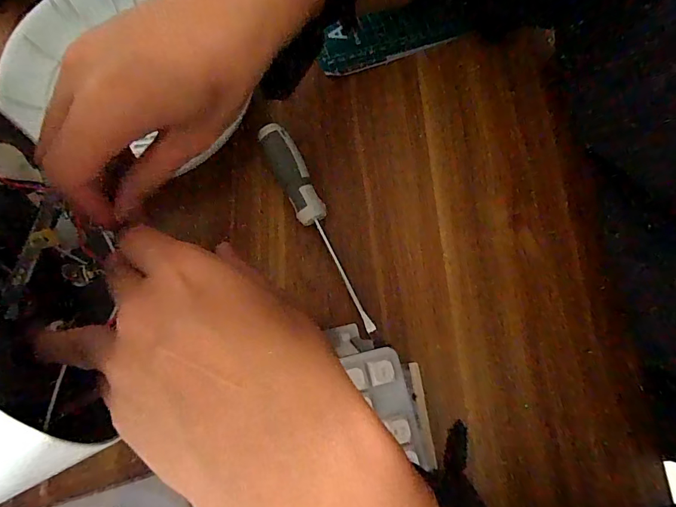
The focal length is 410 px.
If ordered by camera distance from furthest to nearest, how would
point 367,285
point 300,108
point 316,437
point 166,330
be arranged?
point 300,108, point 367,285, point 166,330, point 316,437

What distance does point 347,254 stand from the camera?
334mm

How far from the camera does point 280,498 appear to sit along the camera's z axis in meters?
0.12

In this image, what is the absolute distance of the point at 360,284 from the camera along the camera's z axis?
327 millimetres

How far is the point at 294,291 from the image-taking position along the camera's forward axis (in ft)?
1.06

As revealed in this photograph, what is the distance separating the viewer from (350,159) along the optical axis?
0.36 metres

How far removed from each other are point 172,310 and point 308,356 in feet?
0.18

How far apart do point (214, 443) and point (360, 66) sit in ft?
1.12

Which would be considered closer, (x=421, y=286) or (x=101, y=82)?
(x=101, y=82)

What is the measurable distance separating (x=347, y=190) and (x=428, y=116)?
9.8 cm

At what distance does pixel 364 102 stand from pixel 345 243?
134mm

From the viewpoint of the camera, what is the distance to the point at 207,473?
0.13 m

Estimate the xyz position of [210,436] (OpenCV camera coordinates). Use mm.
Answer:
(-39, 56, 129)

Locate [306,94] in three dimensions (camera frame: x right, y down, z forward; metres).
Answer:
(-0.028, -0.144, 0.364)

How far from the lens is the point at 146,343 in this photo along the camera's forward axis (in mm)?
152

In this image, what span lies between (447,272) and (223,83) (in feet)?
0.73

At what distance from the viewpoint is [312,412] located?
0.13 metres

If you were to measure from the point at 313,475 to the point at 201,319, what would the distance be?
0.07 metres

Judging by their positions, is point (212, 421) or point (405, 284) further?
point (405, 284)

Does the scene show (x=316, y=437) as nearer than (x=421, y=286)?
Yes

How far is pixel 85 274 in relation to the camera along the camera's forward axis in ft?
0.84

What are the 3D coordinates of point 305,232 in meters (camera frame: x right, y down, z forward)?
(-0.027, -0.018, 0.335)

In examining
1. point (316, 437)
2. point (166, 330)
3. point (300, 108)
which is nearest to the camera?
point (316, 437)
